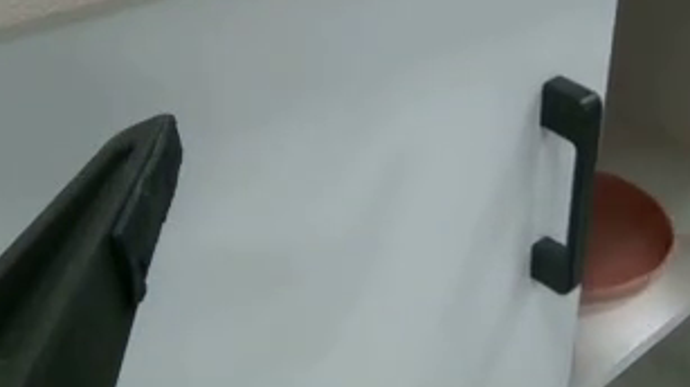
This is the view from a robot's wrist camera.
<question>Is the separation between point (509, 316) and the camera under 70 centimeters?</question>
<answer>yes</answer>
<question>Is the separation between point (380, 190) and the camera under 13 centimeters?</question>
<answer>no</answer>
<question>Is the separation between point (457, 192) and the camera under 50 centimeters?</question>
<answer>yes</answer>
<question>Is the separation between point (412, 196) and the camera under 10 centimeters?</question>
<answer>no</answer>
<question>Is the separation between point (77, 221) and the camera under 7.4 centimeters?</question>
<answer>no</answer>
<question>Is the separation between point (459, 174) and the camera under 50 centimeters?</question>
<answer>yes</answer>
